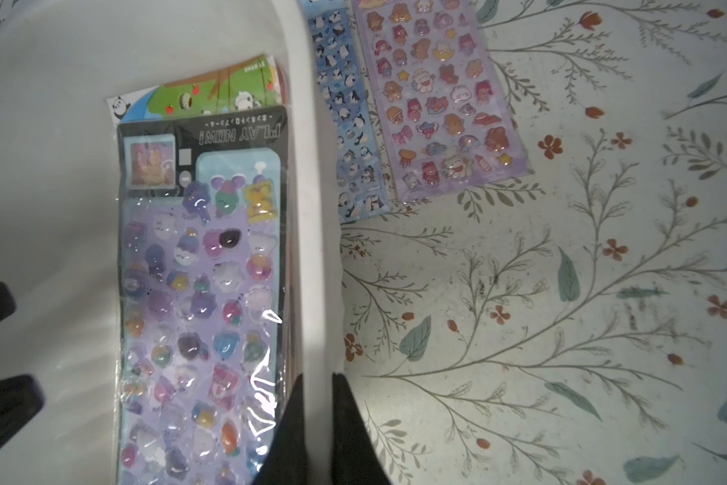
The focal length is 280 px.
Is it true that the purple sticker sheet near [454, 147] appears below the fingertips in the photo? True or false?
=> false
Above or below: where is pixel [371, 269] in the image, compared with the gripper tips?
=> above
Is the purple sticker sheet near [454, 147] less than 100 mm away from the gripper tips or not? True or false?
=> false
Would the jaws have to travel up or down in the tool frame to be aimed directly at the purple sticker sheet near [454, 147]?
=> up
